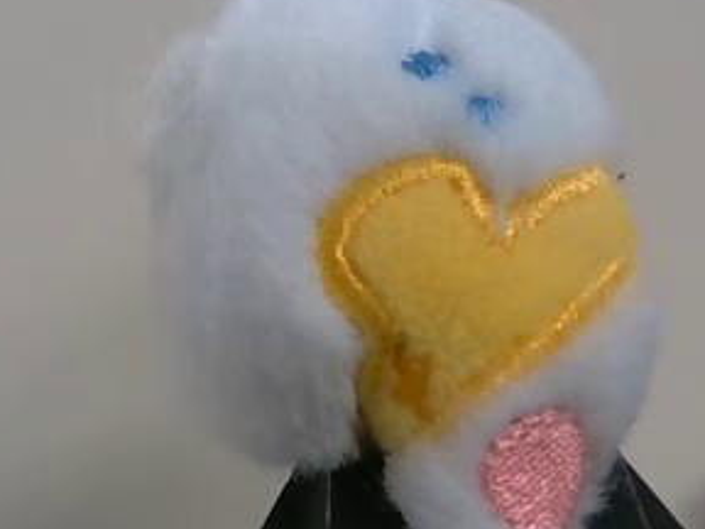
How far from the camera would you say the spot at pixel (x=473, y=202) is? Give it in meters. Roughly 0.072 meters
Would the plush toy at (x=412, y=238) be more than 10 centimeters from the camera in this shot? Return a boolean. False
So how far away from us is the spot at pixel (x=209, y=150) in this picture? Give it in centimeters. Roughly 7.6 centimeters
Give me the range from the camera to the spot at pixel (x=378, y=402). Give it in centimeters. Roughly 7.0 centimeters
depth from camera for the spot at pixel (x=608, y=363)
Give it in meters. Roughly 0.070 meters
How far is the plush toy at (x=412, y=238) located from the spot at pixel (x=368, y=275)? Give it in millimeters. Roughly 4 millimeters
